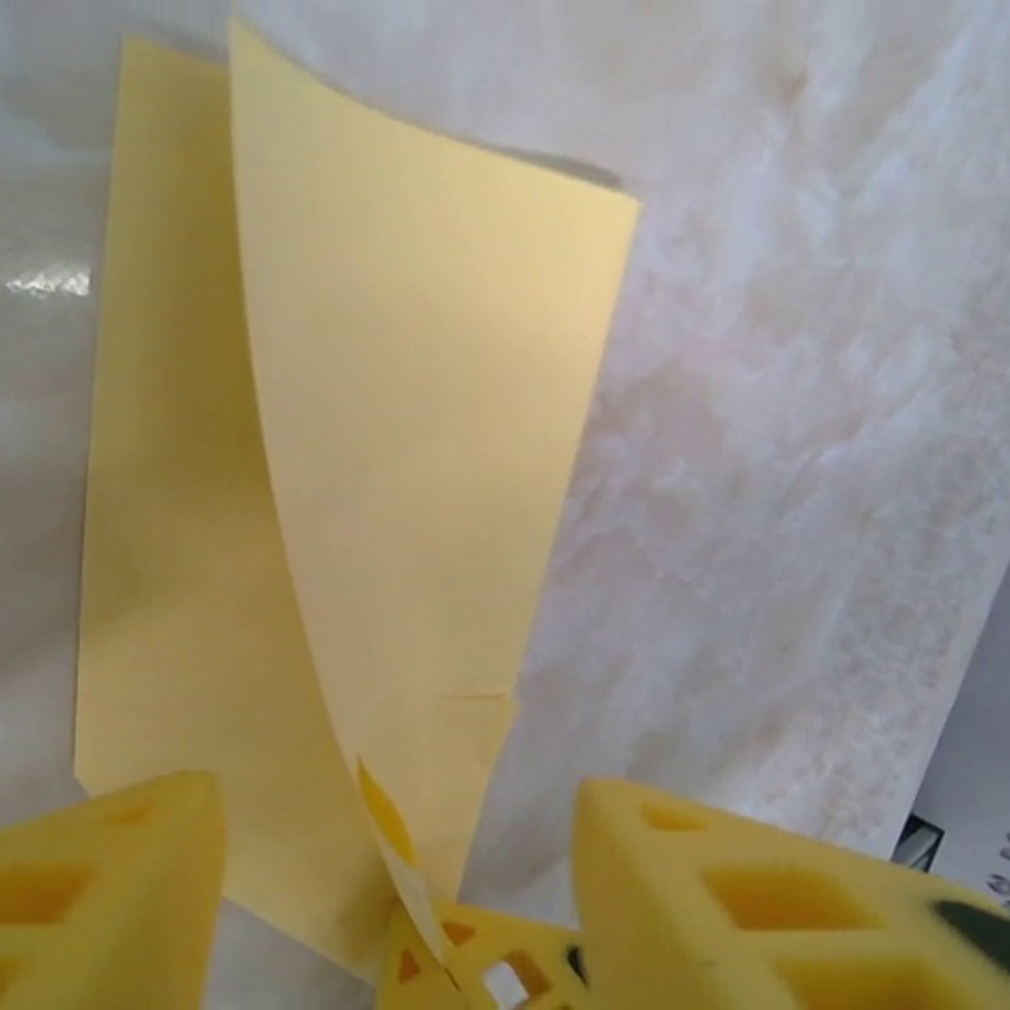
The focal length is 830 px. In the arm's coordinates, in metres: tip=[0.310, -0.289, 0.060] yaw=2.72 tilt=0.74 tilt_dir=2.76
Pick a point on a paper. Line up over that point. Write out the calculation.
Paper: at (398, 562)
Where the gripper would land: (201, 648)
Offset right in the picture ≈ 0.038 m
Offset up in the picture ≈ 0.003 m
Picture right, in the arm's axes = (cos(yaw), sin(yaw)) = (cos(2.72), sin(2.72)) = (-0.912, 0.409)
Picture up, in the arm's axes = (-sin(yaw), cos(yaw)) = (-0.409, -0.912)
Move = offset right × picture right + offset up × picture up = 0.038 × (-0.912, 0.409) + 0.003 × (-0.409, -0.912) = (-0.036, 0.013) m
Target = tip + move = (0.310, -0.289) + (-0.036, 0.013) = (0.274, -0.276) m
Distance to move = √((-0.036)² + 0.013²) = 0.038 m
Lined up already (within 0.02 m)? 0.038 ≥ 0.02, so no
